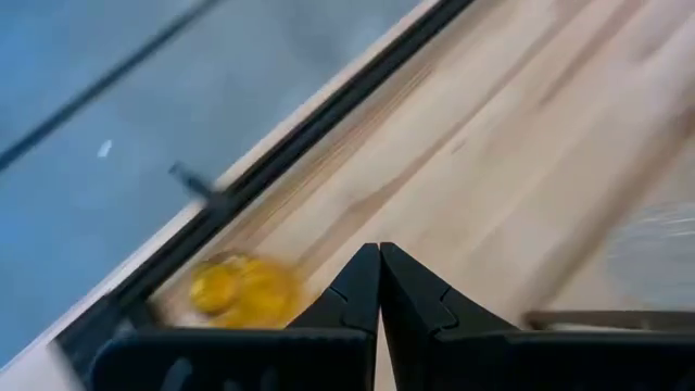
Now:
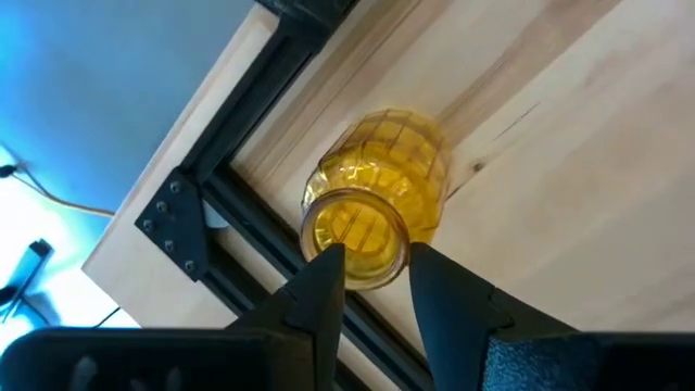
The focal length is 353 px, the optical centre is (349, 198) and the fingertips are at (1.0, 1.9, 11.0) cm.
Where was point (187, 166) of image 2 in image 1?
[116, 293]
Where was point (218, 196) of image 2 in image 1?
[133, 319]
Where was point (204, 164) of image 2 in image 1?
[130, 292]
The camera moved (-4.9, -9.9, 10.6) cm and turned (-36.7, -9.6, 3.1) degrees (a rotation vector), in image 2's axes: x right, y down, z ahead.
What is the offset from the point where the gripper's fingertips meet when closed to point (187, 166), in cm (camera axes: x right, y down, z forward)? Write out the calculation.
Match in image 1: (116, 293)
Lens distortion: small
Corrected for the turn = (116, 293) rotated by (36.7, 9.6, -3.1) degrees = (188, 70)
Disparity in y = 70 - 166 = -96 px
Pixels from centre = 70 - 198 = -128 px
Depth = (focal length × move down - pixels from centre × move ahead) / disparity = (353 × (-9.9) - (-128) × 10.6) / (-96) = (-3494.7 - (-1356.8)) / (-96) = -2137.9 / (-96) = 22.3 cm
Right of the camera = (x - centre x) × depth / focal length = (187 - 349) × 22.3 / 353 = -10.2 cm
Down from the camera = (y - centre y) × depth / focal length = (166 - 198) × 22.3 / 353 = -2.0 cm
Offset = (right, down, depth) - fingertips = (-10.2, -2.0, 22.3) - (1.0, 1.9, 11.0) = (-11.2, -3.9, 11.3) cm
Would closing now pinch that exact spot? no
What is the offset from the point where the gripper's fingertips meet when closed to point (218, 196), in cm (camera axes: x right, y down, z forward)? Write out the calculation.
Match in image 1: (133, 319)
Lens distortion: small
Corrected for the turn = (133, 319) rotated by (36.7, 9.6, -3.1) degrees = (211, 93)
Disparity in y = 93 - 196 = -103 px
Pixels from centre = 93 - 198 = -105 px
Depth = (focal length × move down - pixels from centre × move ahead) / disparity = (353 × (-9.9) - (-105) × 10.6) / (-103) = (-3494.7 - (-1113)) / (-103) = -2381.7 / (-103) = 23.1 cm
Right of the camera = (x - centre x) × depth / focal length = (218 - 349) × 23.1 / 353 = -8.6 cm
Down from the camera = (y - centre y) × depth / focal length = (196 - 198) × 23.1 / 353 = -0.1 cm
Offset = (right, down, depth) - fingertips = (-8.6, -0.1, 23.1) - (1.0, 1.9, 11.0) = (-9.6, -2.0, 12.1) cm
Would closing now pinch that exact spot? no
